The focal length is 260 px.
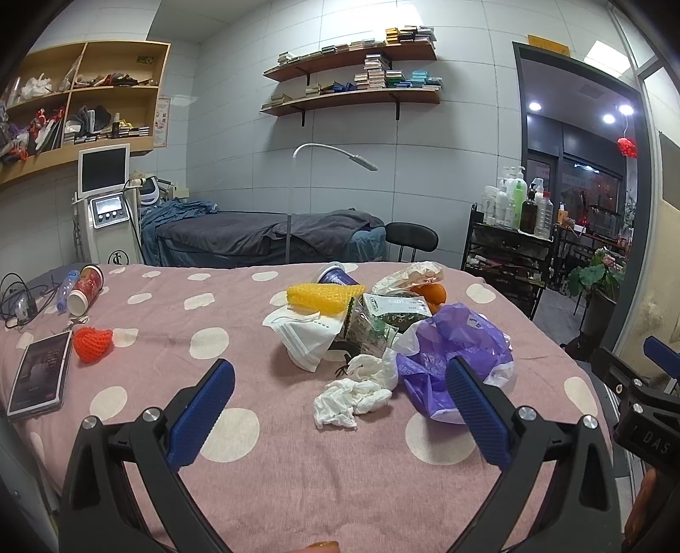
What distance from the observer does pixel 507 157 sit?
1061mm

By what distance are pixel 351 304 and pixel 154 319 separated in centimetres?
39.3

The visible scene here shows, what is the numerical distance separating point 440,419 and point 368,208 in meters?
1.50

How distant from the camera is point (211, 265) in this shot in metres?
1.30

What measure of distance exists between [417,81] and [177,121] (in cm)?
252.6

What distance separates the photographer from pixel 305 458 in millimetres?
185

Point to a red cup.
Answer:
(85, 283)

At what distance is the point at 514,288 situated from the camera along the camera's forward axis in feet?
2.70

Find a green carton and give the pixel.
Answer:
(378, 317)

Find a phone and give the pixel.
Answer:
[41, 372]

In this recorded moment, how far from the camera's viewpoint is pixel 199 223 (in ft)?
5.10

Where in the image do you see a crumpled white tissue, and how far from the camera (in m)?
(355, 394), 0.242 m

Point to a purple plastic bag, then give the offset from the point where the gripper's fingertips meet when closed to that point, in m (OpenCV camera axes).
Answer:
(455, 345), offset (0.121, 0.027, 0.121)

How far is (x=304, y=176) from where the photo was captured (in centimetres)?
169.6

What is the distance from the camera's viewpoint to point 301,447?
19.6 cm

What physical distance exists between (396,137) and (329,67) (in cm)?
71.4

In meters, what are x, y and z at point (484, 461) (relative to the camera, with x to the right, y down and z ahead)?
(0.122, 0.148, 0.158)

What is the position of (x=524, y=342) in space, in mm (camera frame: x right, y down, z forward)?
(287, 88, 328)

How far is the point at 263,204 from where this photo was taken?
1.94 m

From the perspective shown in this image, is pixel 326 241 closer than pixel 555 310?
Yes

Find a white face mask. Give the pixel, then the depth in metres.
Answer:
(304, 334), 0.283 metres

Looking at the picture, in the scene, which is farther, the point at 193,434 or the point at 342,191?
the point at 342,191
